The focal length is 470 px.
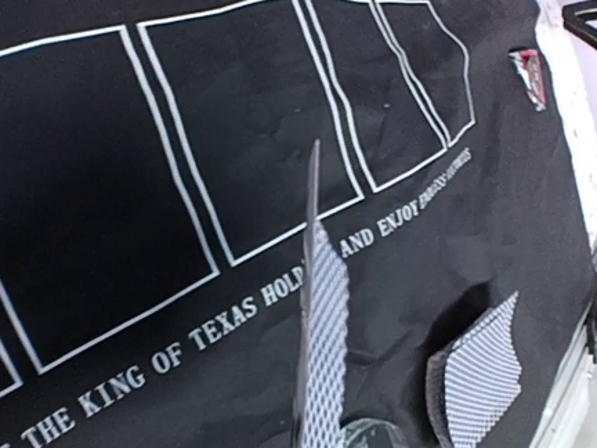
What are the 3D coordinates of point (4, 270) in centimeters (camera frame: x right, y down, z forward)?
(-8.3, 1.3, 11.6)

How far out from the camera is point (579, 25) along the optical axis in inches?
17.23

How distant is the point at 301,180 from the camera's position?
0.194 m

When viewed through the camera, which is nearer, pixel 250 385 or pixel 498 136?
pixel 250 385

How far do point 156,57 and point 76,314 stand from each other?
0.091 metres

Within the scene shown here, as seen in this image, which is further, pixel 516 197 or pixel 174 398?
pixel 516 197

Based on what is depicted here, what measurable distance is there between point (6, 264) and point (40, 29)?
75 millimetres

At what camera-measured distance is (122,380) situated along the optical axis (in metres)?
0.135

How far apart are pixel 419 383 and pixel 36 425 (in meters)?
0.188

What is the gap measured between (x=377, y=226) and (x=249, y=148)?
0.078 meters

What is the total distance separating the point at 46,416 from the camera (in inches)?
4.62

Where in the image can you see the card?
(315, 332)

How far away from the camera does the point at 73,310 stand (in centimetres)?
12.8

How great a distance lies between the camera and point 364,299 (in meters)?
0.211

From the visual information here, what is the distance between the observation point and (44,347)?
12.1 cm

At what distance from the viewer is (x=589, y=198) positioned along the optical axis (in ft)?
1.733

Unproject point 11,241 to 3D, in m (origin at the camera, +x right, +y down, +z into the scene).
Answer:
(-0.082, 0.004, 0.118)

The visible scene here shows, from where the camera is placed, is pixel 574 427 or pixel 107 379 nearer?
pixel 107 379
